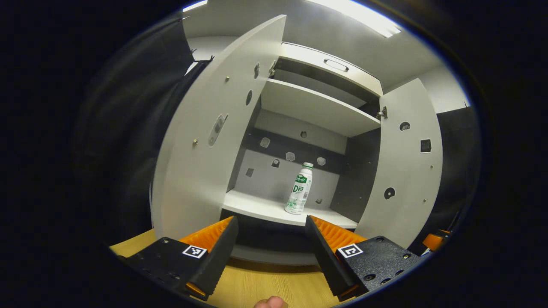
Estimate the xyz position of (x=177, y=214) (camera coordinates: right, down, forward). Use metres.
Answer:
(-0.122, 0.086, 0.131)

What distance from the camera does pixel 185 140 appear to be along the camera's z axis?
12.5 centimetres

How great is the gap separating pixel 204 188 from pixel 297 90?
1.386ft

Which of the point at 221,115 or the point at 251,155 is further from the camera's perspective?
the point at 251,155

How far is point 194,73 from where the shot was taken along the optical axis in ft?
2.532

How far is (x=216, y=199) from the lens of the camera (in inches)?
11.29

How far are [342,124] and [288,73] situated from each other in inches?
13.93

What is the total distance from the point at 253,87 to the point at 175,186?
29.8 centimetres

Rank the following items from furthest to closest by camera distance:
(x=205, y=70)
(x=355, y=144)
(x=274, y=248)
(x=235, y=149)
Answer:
(x=355, y=144), (x=274, y=248), (x=235, y=149), (x=205, y=70)

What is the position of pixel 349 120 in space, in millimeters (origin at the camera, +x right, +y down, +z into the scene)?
(318, -166, 483)

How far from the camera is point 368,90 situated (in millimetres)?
407

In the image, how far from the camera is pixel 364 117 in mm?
408

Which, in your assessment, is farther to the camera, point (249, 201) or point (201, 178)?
point (249, 201)

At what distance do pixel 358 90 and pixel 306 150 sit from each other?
41.3cm

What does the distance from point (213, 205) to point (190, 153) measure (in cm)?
18.5

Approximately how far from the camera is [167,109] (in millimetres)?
649

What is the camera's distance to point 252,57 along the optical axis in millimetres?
203

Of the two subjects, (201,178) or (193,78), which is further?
(193,78)

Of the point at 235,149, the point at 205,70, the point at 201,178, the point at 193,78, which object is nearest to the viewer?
the point at 205,70

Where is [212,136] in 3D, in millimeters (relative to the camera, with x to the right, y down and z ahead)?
(-90, -34, 191)

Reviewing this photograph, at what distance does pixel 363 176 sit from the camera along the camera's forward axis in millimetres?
448

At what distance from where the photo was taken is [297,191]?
43.6 centimetres

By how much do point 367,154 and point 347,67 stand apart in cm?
42.7
